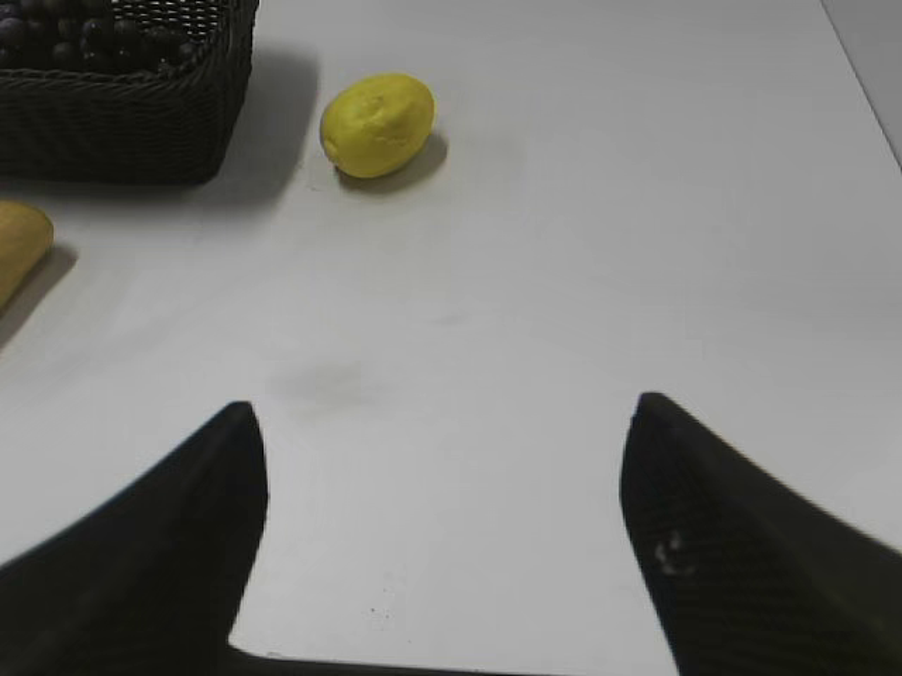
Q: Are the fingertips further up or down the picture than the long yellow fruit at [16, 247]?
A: The fingertips are further down in the picture.
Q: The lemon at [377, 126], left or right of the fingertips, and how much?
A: Centering the tool tip on the lemon at [377, 126] calls for a sideways translation of 3.8 cm to the left.
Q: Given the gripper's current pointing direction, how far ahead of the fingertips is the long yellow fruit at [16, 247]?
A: The long yellow fruit at [16, 247] lies ahead of the gripper tips, along the gripper axis, by 27.3 cm.
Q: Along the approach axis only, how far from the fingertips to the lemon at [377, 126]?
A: The lemon at [377, 126] lies ahead of the gripper tips, along the gripper axis, by 34.6 cm.
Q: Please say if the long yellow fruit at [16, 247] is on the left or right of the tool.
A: The lateral correction needed for the long yellow fruit at [16, 247] is to the left.
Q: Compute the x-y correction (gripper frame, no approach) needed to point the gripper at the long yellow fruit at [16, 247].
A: Aligning the claw with the long yellow fruit at [16, 247] in gripper coordinates takes 23.4 cm to the left and 5.3 cm down.
